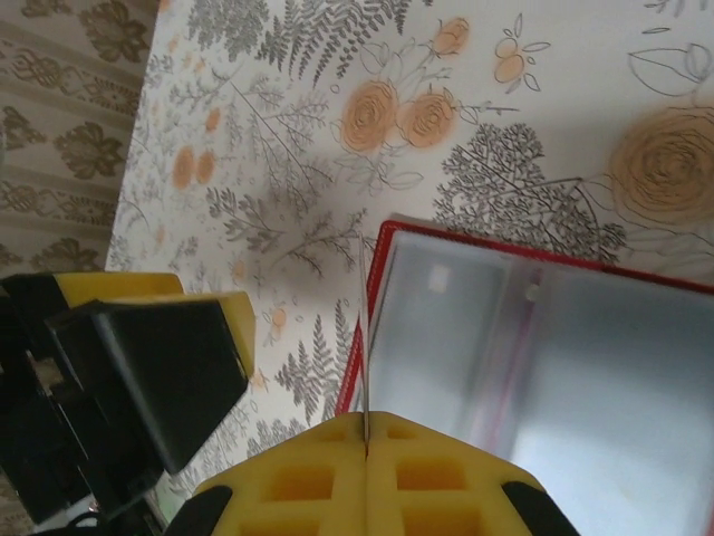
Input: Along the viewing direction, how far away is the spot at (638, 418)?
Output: I'd say 14.0 centimetres.
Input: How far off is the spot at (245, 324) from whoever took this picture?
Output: It's roughly 16.8 centimetres from the lens.
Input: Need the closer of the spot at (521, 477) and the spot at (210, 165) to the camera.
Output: Going with the spot at (521, 477).
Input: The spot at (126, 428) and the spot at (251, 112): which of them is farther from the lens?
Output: The spot at (251, 112) is farther.
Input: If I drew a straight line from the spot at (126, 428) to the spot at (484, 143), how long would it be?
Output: Straight line: 17.2 centimetres.
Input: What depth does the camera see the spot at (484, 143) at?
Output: 18.8 centimetres or so.
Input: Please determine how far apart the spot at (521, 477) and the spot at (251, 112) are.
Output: That's roughly 30.8 centimetres.
